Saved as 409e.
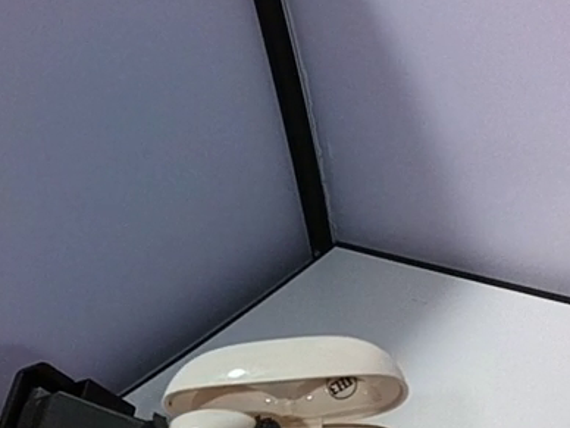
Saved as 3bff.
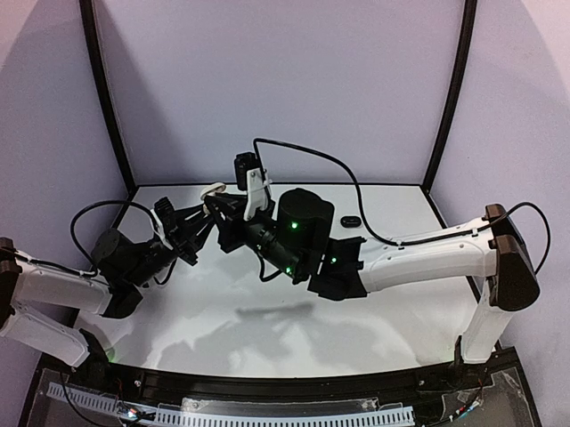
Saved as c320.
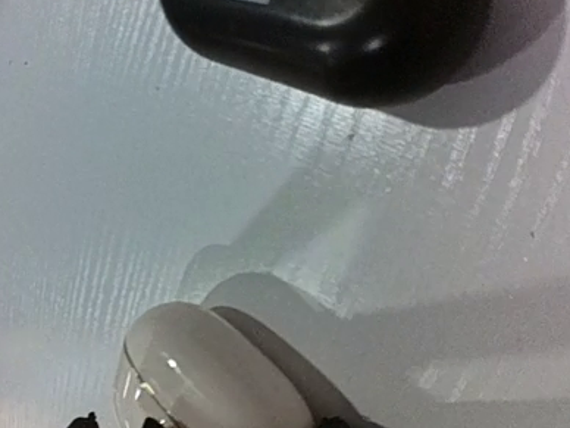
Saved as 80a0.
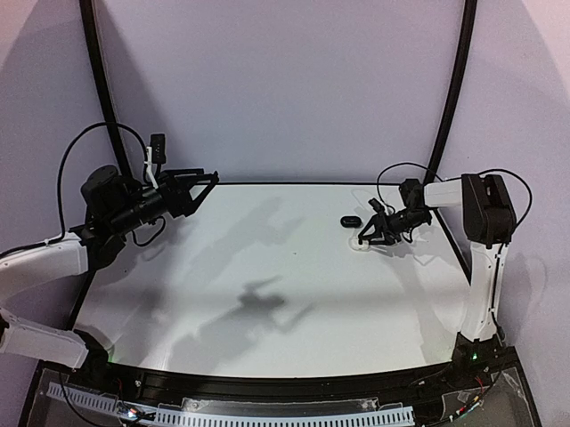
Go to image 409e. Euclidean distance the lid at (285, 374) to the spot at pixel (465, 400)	45.5 centimetres
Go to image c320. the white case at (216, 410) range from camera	8.8 centimetres
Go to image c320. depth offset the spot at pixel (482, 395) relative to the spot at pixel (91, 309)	-7.2 centimetres
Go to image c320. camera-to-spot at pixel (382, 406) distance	9.2 centimetres
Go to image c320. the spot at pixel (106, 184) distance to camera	14.0 centimetres
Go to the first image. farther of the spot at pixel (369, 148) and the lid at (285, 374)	the spot at pixel (369, 148)
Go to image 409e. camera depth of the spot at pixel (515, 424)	43.8 centimetres
